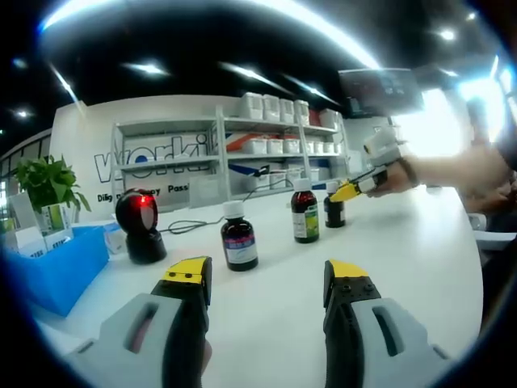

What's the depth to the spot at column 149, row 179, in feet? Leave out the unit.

6.9

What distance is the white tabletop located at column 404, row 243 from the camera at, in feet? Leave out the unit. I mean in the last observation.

0.6

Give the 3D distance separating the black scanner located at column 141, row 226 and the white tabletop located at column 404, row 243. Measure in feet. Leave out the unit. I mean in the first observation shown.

1.4

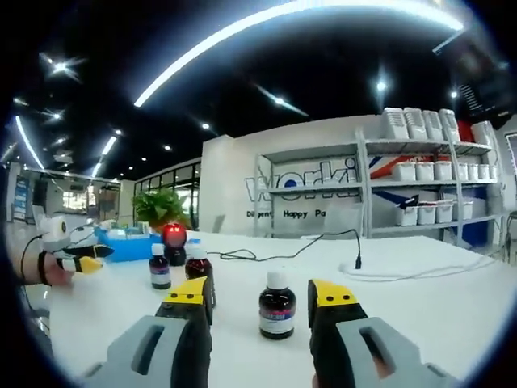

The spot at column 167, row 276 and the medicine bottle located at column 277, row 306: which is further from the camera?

spot at column 167, row 276

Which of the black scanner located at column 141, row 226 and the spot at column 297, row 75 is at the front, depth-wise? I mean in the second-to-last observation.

black scanner located at column 141, row 226

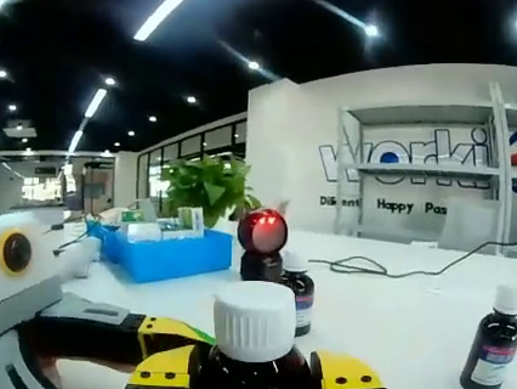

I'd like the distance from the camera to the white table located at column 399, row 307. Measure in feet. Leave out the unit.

1.1

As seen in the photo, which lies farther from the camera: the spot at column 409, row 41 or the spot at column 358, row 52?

spot at column 358, row 52

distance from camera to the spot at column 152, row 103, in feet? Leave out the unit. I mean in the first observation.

6.9

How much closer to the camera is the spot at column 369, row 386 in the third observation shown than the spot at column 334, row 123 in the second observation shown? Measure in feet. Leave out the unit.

7.9

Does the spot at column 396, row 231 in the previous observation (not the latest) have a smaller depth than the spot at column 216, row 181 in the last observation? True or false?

false

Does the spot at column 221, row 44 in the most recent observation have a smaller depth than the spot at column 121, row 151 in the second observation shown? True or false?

true

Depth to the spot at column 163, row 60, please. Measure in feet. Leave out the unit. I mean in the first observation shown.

5.6

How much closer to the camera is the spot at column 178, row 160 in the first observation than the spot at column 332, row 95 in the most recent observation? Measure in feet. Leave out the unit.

2.6

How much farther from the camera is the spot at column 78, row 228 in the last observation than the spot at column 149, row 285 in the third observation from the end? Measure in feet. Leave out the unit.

2.8

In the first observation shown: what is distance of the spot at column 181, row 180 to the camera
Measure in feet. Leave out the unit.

7.9

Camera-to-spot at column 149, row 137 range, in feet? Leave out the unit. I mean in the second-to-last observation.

10.8

